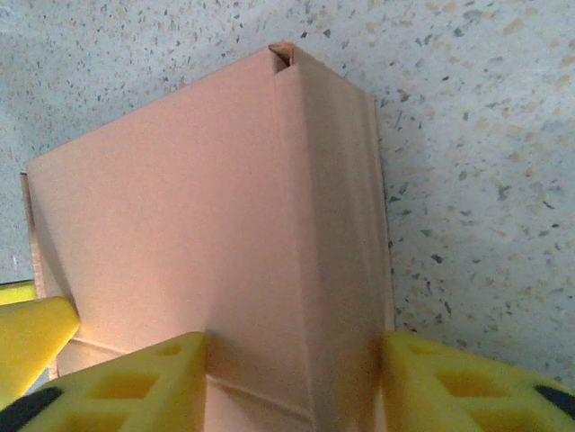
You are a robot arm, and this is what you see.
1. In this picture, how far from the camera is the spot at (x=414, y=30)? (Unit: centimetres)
roughly 9.2 cm
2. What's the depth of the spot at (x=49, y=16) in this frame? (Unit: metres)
roughly 0.211 m
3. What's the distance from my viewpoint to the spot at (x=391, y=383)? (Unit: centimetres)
roughly 8.3 cm
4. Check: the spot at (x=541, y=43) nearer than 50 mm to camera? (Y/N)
N
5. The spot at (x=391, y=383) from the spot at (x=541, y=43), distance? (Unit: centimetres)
roughly 8.4 cm
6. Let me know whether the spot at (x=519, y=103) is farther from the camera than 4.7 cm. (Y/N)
Y
